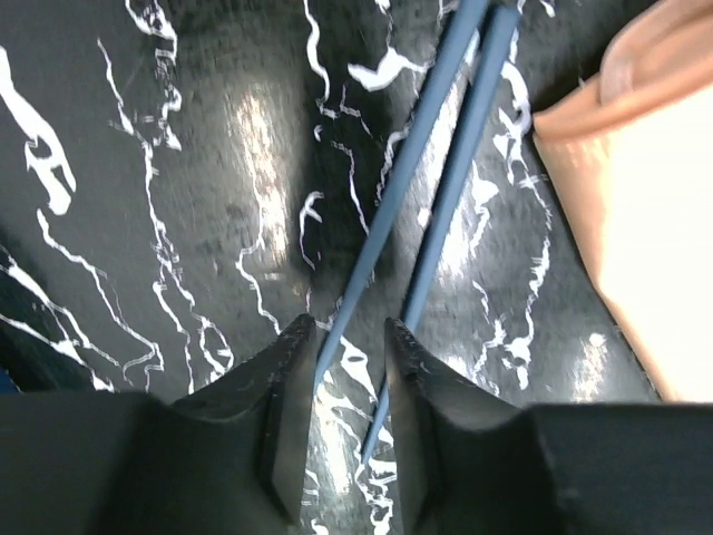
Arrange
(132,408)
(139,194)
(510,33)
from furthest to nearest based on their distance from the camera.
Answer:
1. (139,194)
2. (510,33)
3. (132,408)

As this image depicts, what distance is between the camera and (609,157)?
110 millimetres

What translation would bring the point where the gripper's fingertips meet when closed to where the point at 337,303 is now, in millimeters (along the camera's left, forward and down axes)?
(6, 14, -7)

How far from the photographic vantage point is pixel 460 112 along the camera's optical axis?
0.131 meters

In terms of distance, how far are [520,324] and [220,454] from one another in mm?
144

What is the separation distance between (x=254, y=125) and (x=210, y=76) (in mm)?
18

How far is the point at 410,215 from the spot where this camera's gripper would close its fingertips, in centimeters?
4.3

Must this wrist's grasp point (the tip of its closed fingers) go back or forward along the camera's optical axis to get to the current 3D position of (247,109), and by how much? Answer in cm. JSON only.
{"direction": "back", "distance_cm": 2.0}

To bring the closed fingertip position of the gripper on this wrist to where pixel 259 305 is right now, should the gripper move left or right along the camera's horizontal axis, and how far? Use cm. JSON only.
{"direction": "left", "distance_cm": 3.5}

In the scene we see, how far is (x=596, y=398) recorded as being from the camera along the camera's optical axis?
0.189 meters

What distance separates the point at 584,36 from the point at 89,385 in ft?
0.722

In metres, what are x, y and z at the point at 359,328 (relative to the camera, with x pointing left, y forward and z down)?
(0.000, 0.169, 0.022)

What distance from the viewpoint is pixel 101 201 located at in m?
0.143

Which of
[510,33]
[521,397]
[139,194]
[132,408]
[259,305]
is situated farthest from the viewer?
[521,397]

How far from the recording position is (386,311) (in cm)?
16.6

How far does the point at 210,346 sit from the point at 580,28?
0.539 ft

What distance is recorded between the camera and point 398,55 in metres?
0.123

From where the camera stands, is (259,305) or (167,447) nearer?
(167,447)

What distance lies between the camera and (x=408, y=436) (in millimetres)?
81

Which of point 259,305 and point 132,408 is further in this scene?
point 259,305

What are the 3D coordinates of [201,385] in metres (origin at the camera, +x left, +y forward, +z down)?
(0.067, 0.183, 0.048)

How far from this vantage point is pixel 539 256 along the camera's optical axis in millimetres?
155

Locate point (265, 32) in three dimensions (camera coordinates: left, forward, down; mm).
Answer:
(26, 120, -66)

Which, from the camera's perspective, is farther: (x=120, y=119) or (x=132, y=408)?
(x=120, y=119)

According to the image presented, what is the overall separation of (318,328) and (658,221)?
117 mm

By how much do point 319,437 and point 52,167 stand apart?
0.489 feet

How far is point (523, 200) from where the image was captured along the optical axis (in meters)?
0.144
